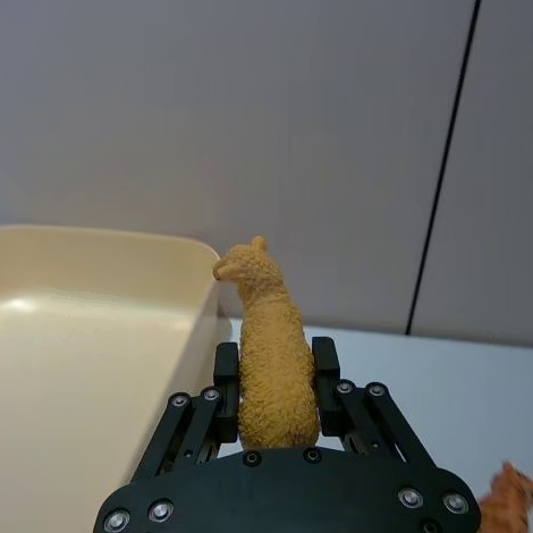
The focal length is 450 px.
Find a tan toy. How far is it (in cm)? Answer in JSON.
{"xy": [506, 507], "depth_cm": 21.5}
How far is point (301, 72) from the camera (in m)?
0.328
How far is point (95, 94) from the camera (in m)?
0.356
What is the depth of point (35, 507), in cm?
28.0
